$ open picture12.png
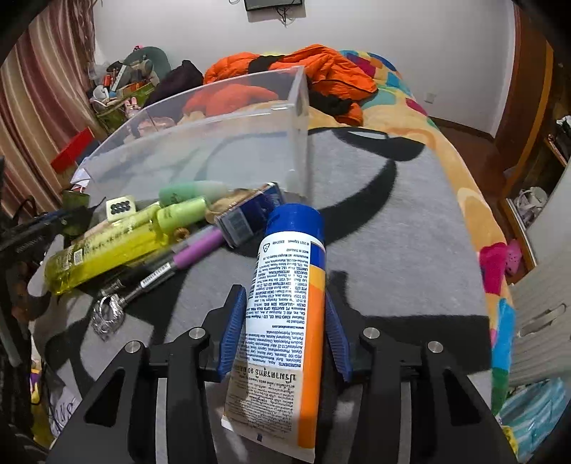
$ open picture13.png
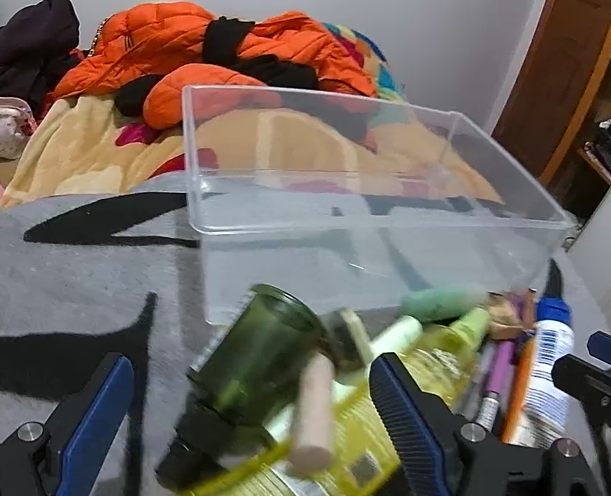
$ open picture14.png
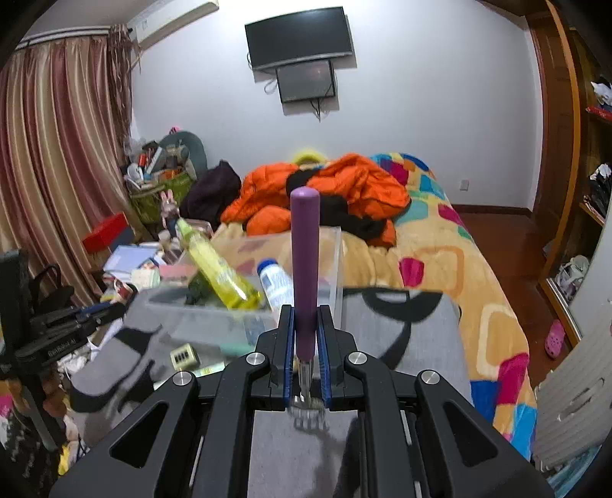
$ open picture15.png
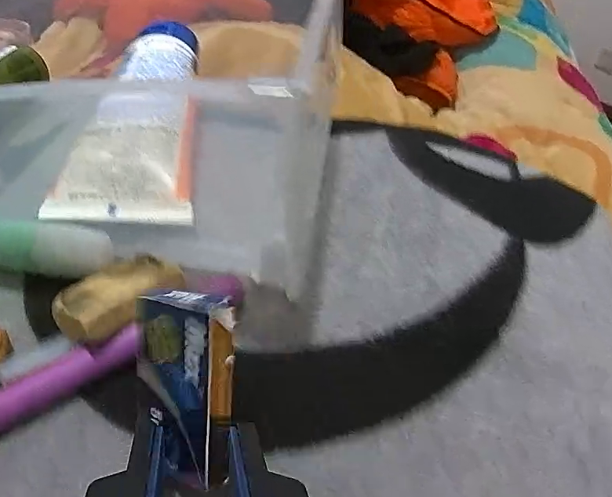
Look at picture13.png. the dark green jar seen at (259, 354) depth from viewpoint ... 5.4 inches
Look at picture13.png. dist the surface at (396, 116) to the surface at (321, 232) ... 7.8 inches
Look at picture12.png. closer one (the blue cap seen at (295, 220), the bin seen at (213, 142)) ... The blue cap
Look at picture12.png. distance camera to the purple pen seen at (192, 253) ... 6.1 inches
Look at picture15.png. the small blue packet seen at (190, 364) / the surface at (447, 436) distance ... 3.2 inches
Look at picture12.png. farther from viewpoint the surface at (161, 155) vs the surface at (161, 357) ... The surface at (161, 155)
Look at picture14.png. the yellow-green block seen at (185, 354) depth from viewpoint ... 10.1 inches
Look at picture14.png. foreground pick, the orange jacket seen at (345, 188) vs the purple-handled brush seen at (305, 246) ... The purple-handled brush
